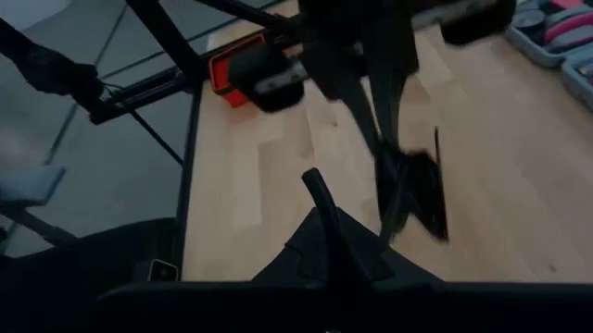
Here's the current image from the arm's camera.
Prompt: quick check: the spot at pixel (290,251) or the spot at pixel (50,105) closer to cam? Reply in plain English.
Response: The spot at pixel (290,251), by the look of it.

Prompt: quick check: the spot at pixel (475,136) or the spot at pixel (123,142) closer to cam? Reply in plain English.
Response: The spot at pixel (475,136), by the look of it.

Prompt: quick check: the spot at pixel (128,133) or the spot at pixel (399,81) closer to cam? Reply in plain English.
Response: The spot at pixel (399,81), by the look of it.

